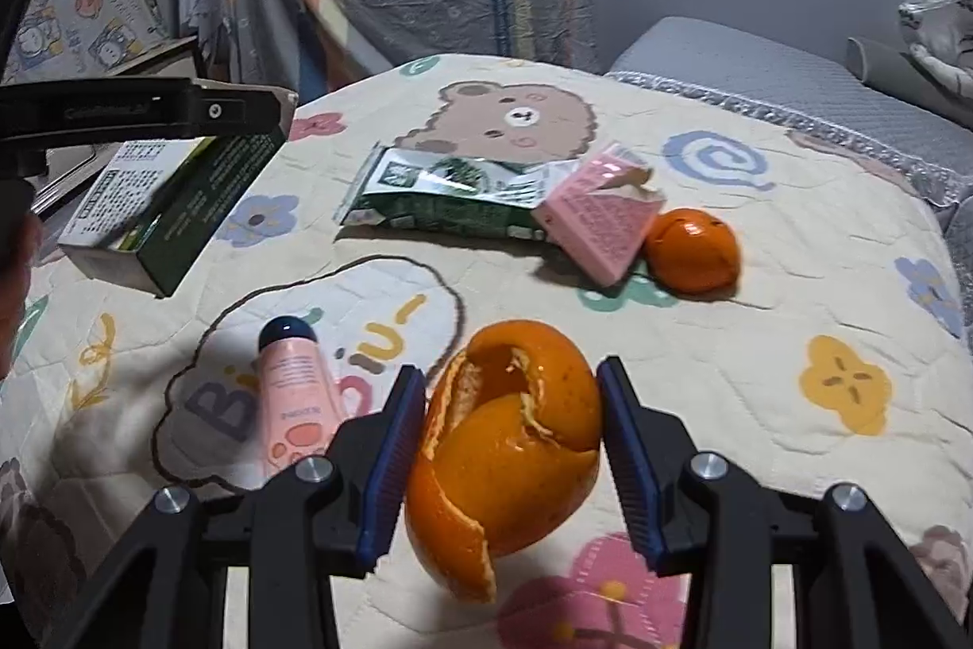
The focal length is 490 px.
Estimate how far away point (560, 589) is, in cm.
15.0
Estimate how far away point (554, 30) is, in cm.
145.2
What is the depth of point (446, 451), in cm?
9.6
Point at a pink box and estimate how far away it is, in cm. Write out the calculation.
Position in the image: (599, 223)
Edges: (569, 174), (641, 245)
Span in the image = sqrt((641 - 569)^2 + (245 - 174)^2) = 101 px
Physical span: about 6.5 cm
Distance from the camera = focal length * physical span / span in the image = 490 * 6.5 / 101 = 31.5 cm
